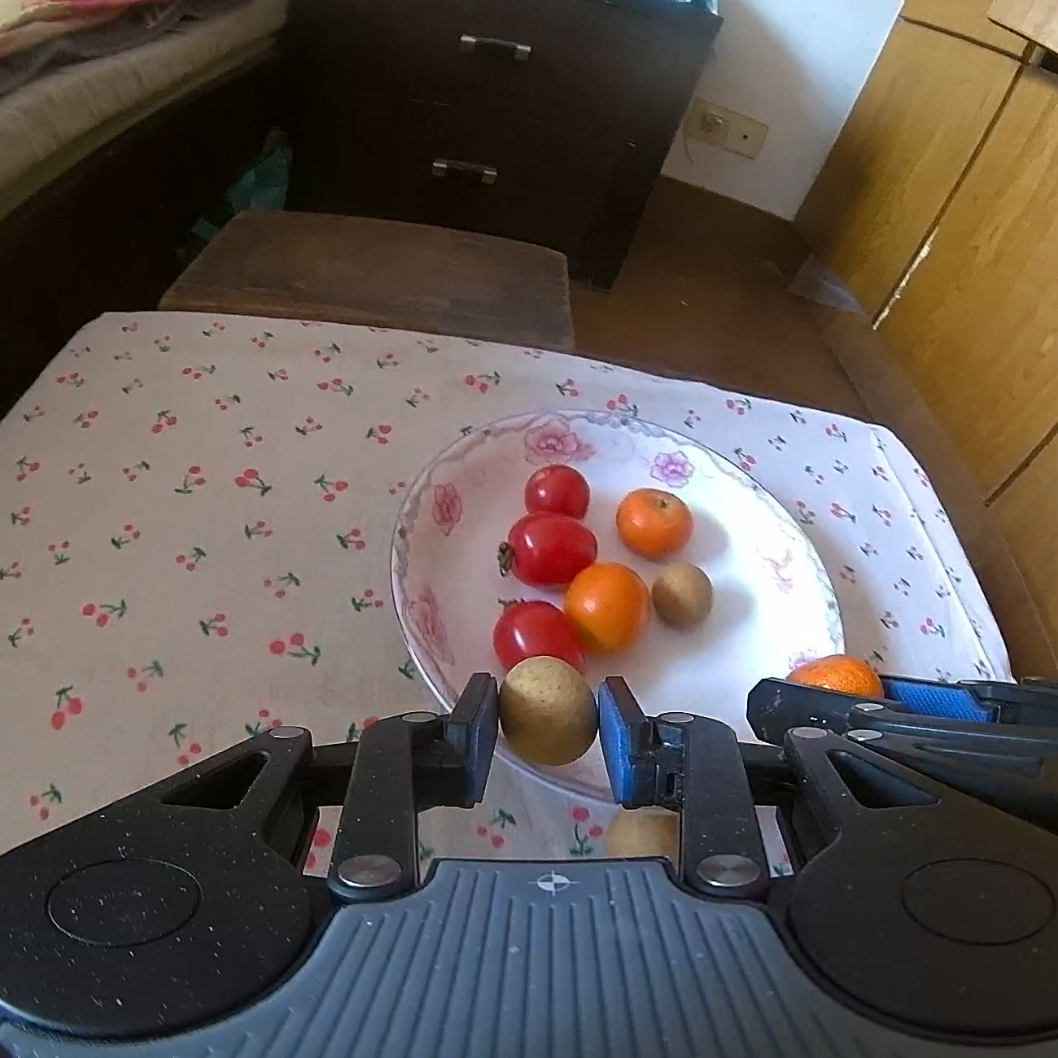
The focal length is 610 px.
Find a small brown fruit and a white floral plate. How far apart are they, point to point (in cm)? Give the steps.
Small brown fruit: pixel (682, 593), depth ≈ 23.9 cm
White floral plate: pixel (765, 530), depth ≈ 27.5 cm
Gap in the image plane ≈ 5.5 cm
Depth gap = 27.5 - 23.9 = 3.6 cm
Distance = √(gap in the image plane² + depth gap²) = √(5.5² + 3.6²) = 6.6 cm
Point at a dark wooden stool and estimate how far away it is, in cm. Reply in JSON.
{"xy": [384, 265], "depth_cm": 38.1}
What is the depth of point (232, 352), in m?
0.295
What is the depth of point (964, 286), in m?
0.707
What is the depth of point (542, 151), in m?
0.729
